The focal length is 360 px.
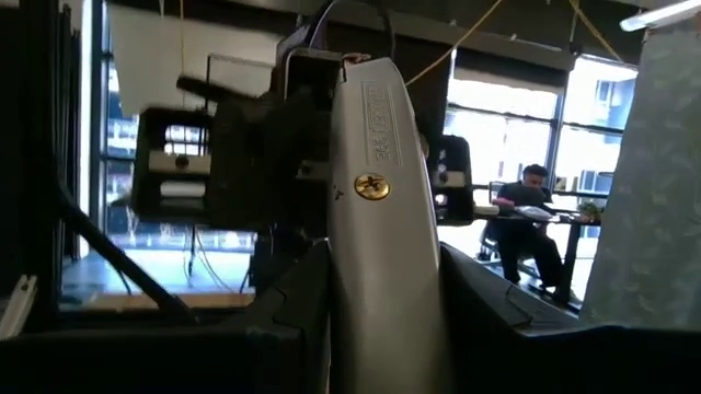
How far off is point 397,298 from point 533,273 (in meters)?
3.62

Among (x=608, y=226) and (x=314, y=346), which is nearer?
(x=314, y=346)

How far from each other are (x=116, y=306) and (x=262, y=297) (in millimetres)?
749

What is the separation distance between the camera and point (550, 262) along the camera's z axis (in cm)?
303.2

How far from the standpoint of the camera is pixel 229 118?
0.17 m

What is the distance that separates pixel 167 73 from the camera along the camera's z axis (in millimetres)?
2876

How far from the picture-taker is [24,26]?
513 millimetres

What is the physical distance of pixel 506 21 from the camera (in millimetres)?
3430

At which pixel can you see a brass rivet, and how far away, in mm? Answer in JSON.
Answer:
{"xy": [371, 187], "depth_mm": 99}

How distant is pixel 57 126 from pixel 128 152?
2870mm

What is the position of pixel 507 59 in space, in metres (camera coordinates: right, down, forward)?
(1.568, -1.392, 3.542)

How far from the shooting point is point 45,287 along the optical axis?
21.91 inches

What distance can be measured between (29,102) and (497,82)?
12.293 ft

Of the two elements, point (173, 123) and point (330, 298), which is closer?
point (330, 298)

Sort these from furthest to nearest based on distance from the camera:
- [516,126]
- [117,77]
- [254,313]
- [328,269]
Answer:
[516,126]
[117,77]
[328,269]
[254,313]

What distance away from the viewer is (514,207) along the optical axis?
2490mm

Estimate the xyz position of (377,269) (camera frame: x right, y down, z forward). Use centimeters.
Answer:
(0.6, 1.7, 8.6)

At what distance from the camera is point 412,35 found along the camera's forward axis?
3.27 m
